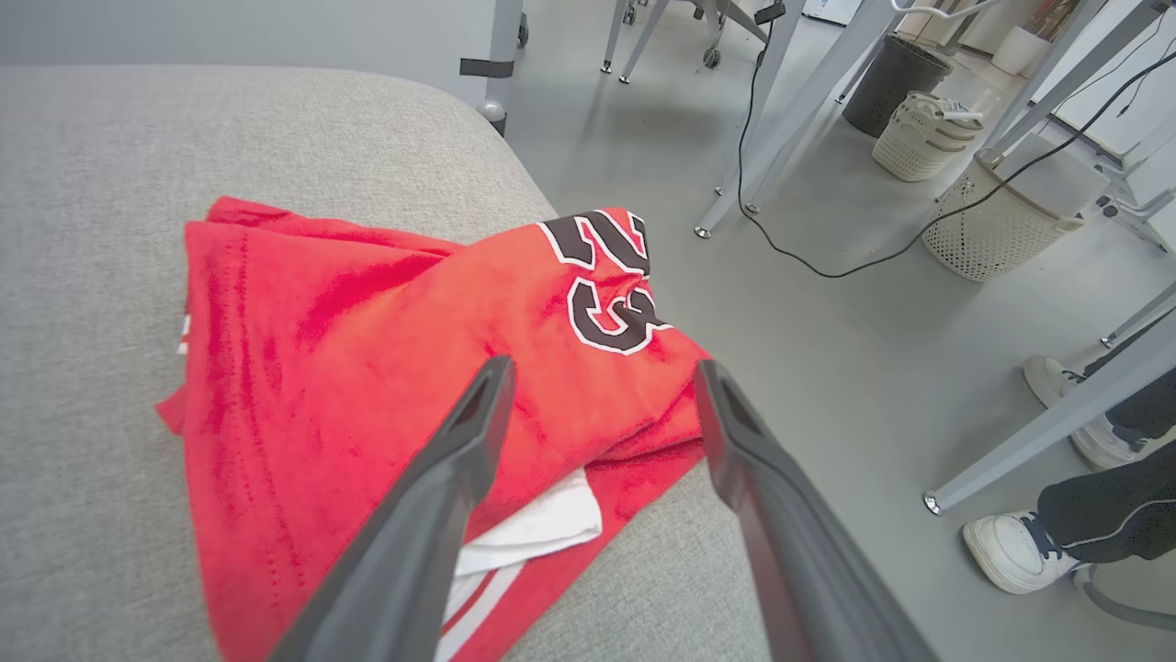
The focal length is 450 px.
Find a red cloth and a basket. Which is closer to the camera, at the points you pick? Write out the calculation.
Red cloth: pixel (353, 318), depth ≈ 18.8 cm
Basket: pixel (908, 154), depth ≈ 165.4 cm
Depths: 18.8 < 165.4
Closer to the camera: red cloth
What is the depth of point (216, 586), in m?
0.127
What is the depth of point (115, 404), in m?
0.154
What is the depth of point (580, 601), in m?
0.163
